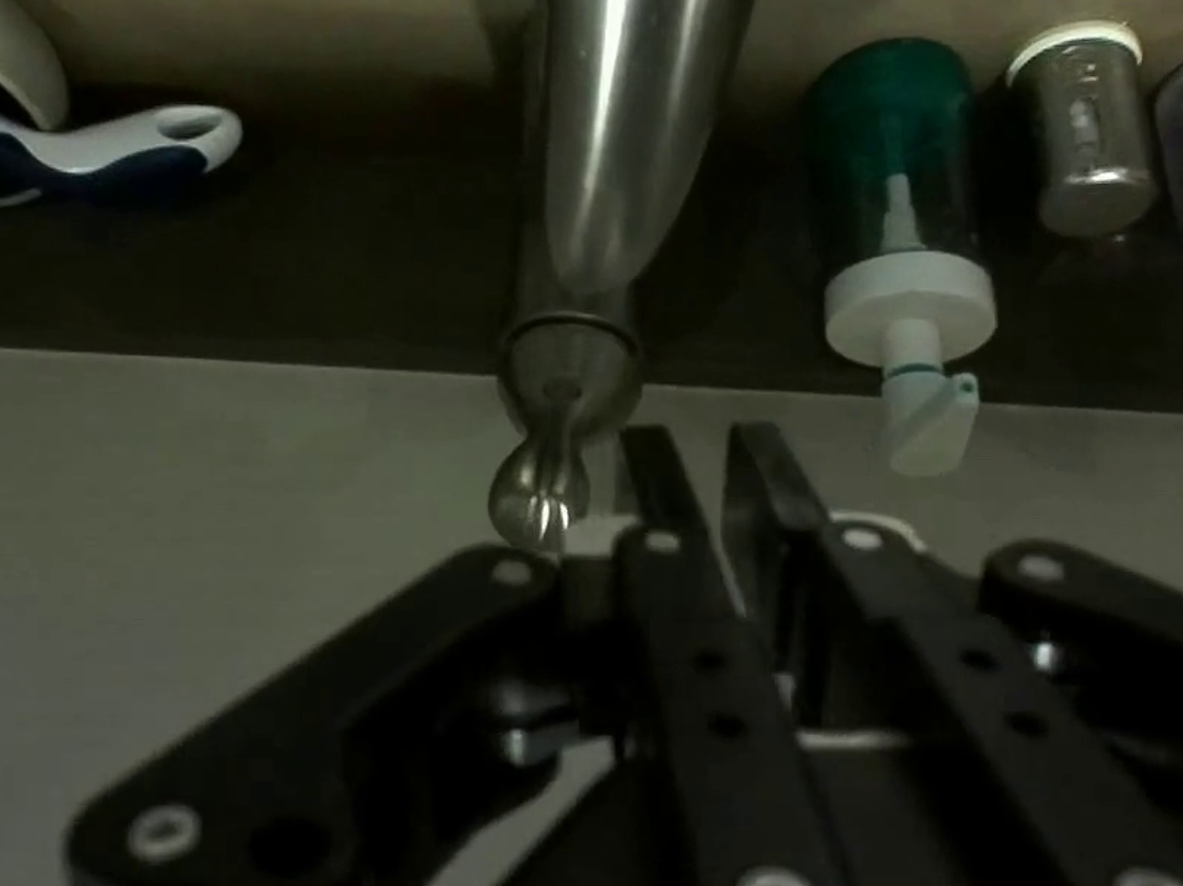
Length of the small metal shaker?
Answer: 81 mm
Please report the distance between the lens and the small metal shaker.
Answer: 390 mm
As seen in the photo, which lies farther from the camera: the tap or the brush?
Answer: The brush
